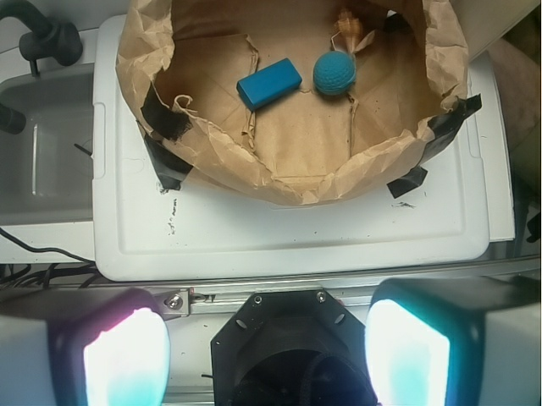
Can I get the width of the blue block in centimeters?
Answer:
3.2
Using depth, how far is the teal dimpled ball seen at (334, 73) from the blue block seen at (268, 84) in centimeters?
Answer:
6.5
Let me know the depth of the grey sink. Give it in centimeters.
Answer:
29.9
How far is the teal dimpled ball from me, looking through this camera in centimeters?
Answer:
25.8
how far apart the grey sink seen at (42, 143) and the white lid seen at (279, 233)
Give it in centimeters.
Answer:
28.3
